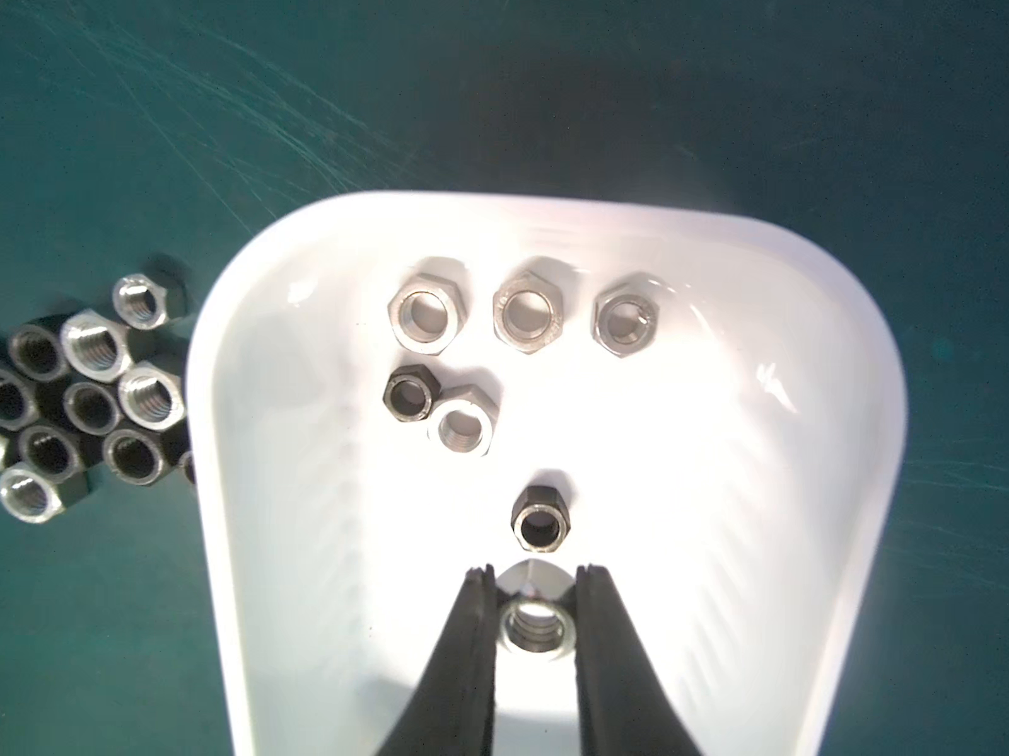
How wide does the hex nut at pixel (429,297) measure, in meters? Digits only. 0.024
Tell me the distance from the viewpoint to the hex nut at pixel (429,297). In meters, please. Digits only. 0.147
